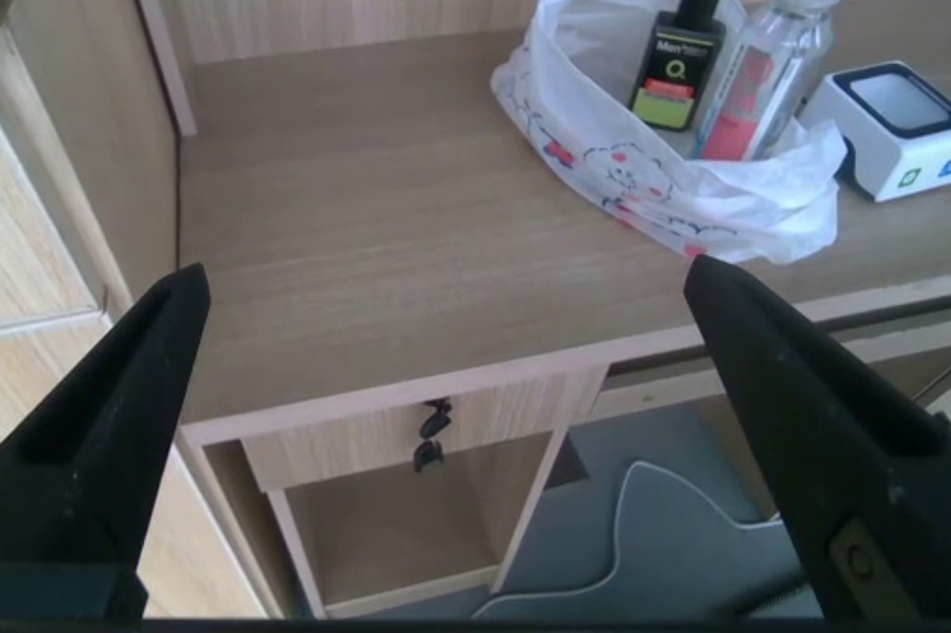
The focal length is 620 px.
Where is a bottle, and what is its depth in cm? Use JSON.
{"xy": [772, 72], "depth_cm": 41.3}
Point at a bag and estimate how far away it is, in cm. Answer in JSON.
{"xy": [731, 210], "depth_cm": 43.1}
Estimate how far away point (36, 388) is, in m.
0.334
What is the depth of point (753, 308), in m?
0.110
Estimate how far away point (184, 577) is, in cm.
56.4
